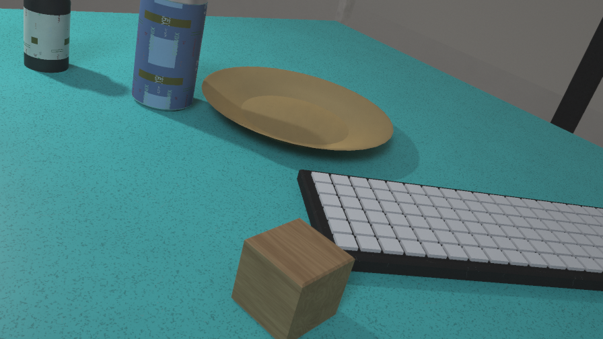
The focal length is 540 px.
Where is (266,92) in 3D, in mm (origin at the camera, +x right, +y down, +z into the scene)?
(-45, -98, 680)

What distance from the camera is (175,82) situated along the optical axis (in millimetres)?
559

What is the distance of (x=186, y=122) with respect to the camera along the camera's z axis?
0.565 meters

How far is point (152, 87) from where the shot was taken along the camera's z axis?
1.828ft

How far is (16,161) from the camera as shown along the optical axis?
16.93 inches

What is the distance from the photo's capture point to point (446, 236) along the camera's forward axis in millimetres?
452

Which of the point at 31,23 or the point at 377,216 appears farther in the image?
the point at 31,23

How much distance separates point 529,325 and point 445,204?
0.136 m

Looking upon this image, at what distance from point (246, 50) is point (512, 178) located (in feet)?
1.439

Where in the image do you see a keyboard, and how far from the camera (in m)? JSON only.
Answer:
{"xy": [456, 232], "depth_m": 0.466}

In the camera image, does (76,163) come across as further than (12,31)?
No

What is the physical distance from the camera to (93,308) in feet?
1.041

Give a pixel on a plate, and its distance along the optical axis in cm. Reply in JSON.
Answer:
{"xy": [297, 108], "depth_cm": 66.2}

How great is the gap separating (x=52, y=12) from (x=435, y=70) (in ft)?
2.221

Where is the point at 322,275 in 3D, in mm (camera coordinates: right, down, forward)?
(12, 62, 315)

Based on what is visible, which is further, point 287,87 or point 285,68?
point 285,68

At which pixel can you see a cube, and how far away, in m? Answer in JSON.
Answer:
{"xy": [291, 278], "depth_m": 0.307}

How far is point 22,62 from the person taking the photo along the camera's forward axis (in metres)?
0.599

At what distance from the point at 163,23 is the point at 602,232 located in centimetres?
48.0

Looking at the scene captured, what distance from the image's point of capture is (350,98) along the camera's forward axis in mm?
697
